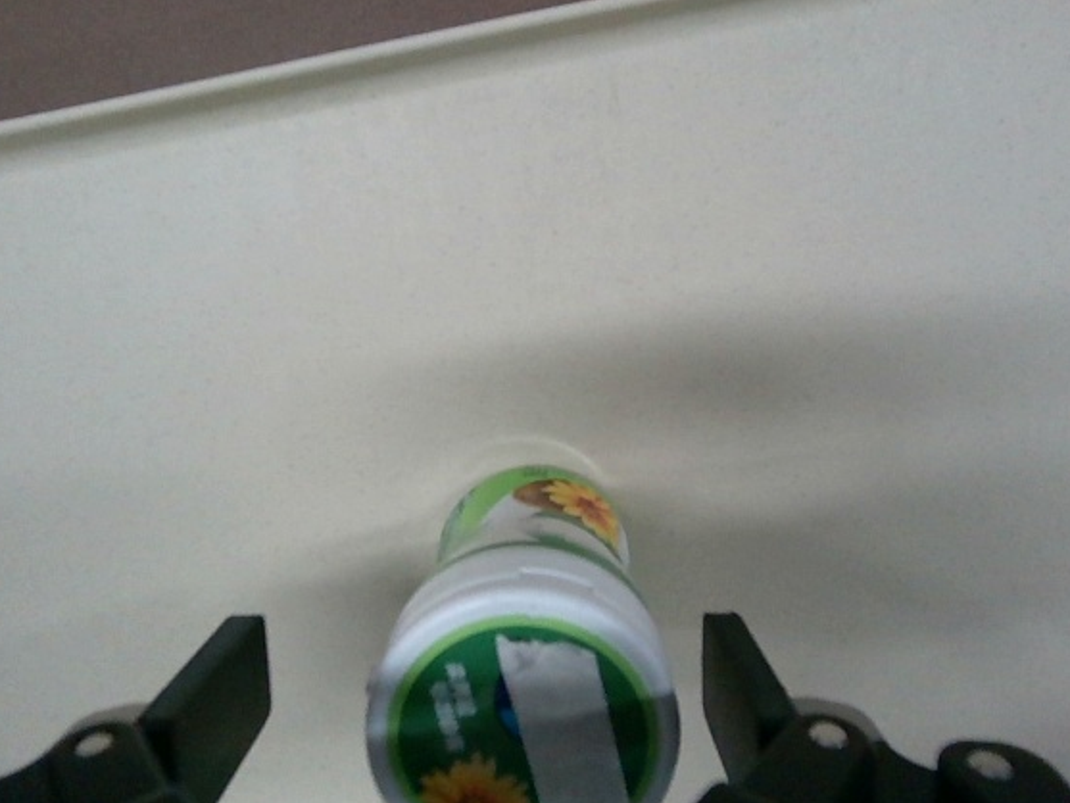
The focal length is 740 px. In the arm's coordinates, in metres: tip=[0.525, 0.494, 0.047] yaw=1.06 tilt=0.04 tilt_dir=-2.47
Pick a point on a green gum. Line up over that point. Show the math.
Green gum: at (523, 682)
Where the gripper would land: (488, 620)
Error right in the picture ≈ 0.010 m
Error up in the picture ≈ 0.005 m (measured parallel to the ground, though from here the point appears below the landing spot)
Picture right, in the arm's axes = (cos(yaw), sin(yaw)) = (cos(1.06), sin(1.06)) = (0.489, 0.872)
Picture up, in the arm's axes = (-sin(yaw), cos(yaw)) = (-0.872, 0.489)
Move = error right · picture right + error up · picture up = 0.010 · (0.489, 0.872) + 0.005 · (-0.872, 0.489) = (0.001, 0.011) m
Target = tip + move = (0.525, 0.494) + (0.001, 0.011) = (0.526, 0.505) m
Distance to move = √(0.001² + 0.011²) = 0.011 m
Already lined up (within 0.02 m)? 0.011 < 0.02, so yes
